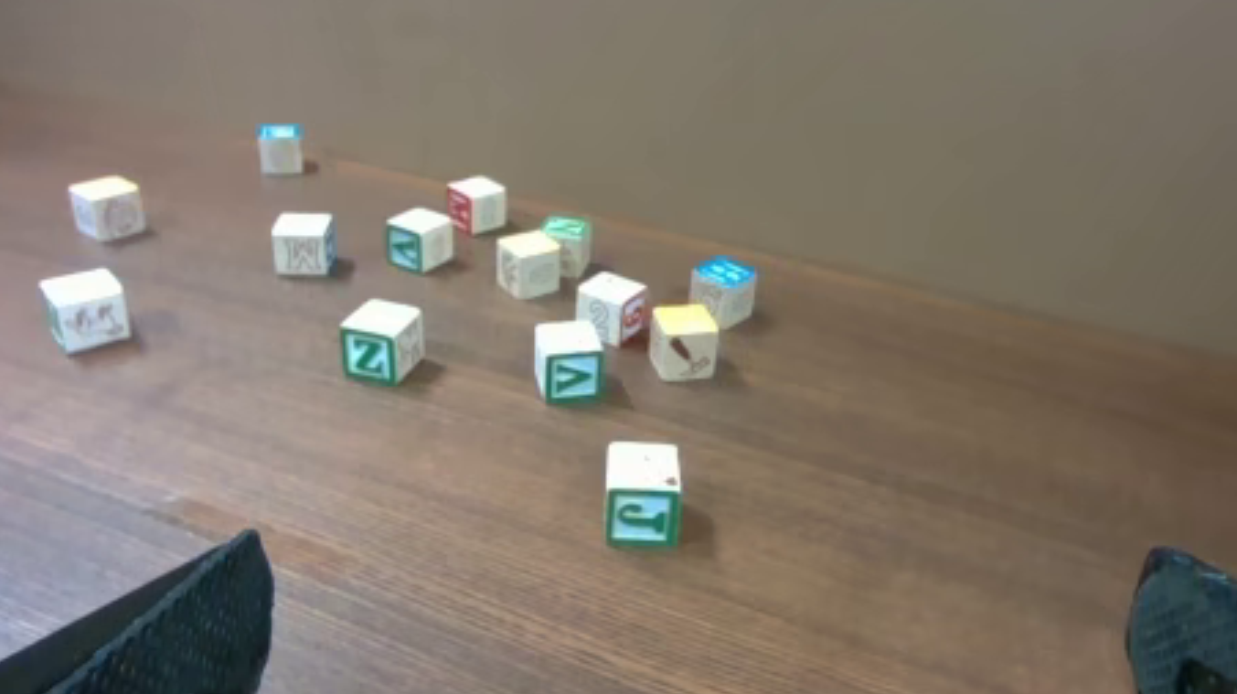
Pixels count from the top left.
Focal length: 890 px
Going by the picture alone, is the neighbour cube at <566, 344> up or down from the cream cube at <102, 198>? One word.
down
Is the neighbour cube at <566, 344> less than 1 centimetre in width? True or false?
False.
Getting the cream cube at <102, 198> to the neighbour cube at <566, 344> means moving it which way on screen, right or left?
right
